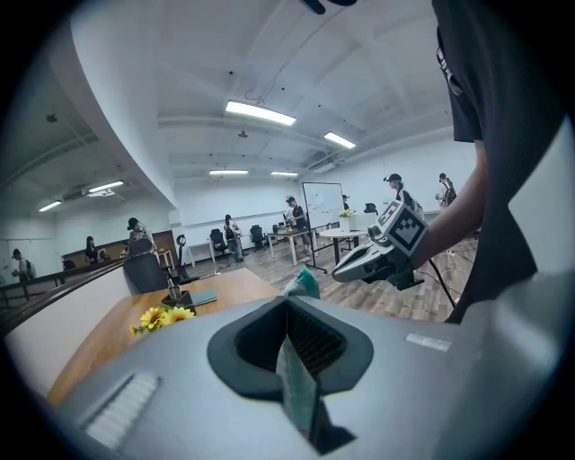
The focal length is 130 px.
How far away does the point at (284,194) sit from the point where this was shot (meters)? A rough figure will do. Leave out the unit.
6.17
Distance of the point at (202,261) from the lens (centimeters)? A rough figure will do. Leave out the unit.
438
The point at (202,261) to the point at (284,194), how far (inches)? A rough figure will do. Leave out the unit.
174
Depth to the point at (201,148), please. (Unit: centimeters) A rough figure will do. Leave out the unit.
305
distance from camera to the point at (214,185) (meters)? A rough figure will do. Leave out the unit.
4.63
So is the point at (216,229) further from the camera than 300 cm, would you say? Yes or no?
yes
